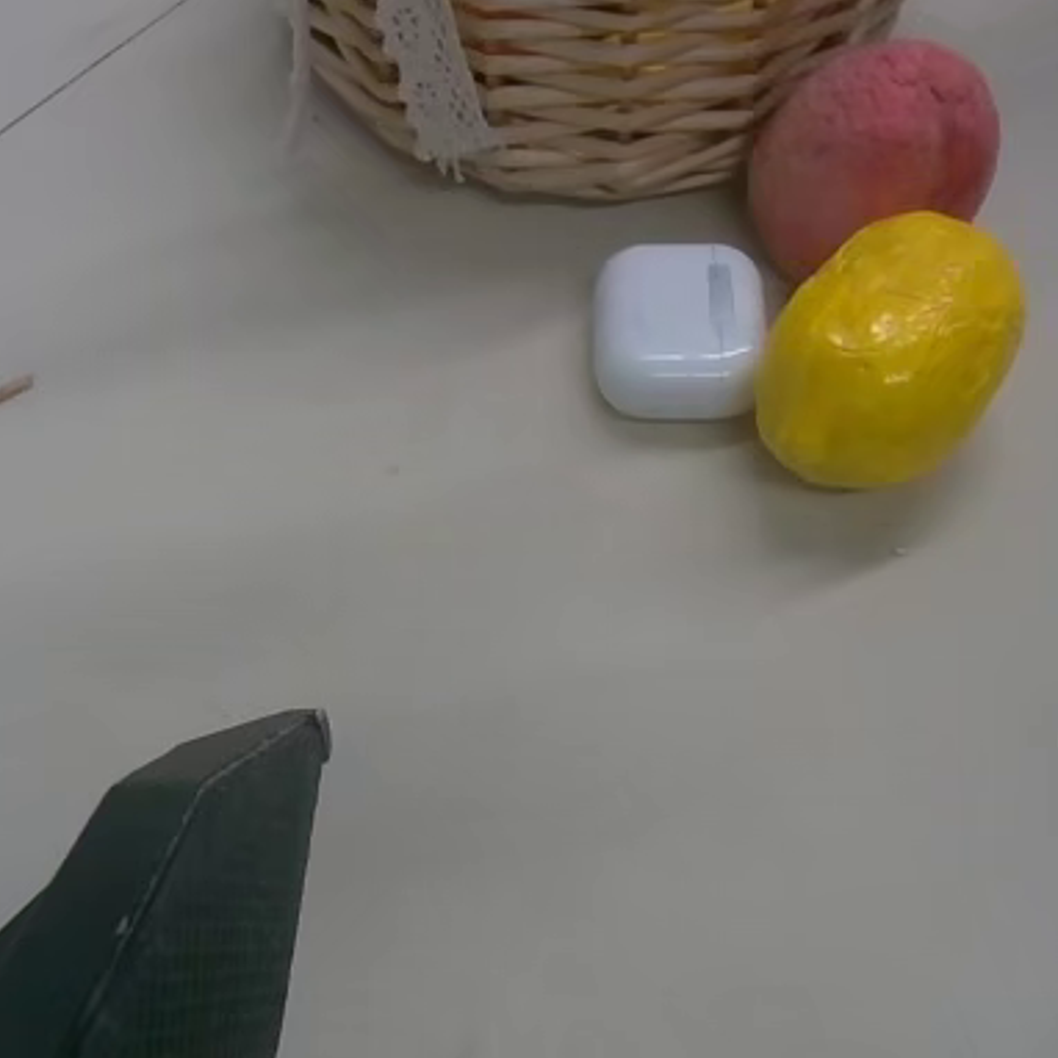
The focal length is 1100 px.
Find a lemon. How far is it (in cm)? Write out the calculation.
Location: (893, 347)
Opposite edges: (805, 477), (971, 228)
Span in the image = √((971 - 805)² + (477 - 228)²) = 299 px
Real span ≈ 6.7 cm
Depth = focal length × real span / span in the image = 1100 × 6.7 / 299 = 24.6 cm
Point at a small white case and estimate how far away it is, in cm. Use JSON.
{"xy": [677, 306], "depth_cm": 27.9}
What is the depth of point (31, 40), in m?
0.368
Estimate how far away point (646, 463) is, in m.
0.275
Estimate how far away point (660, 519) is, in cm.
26.6
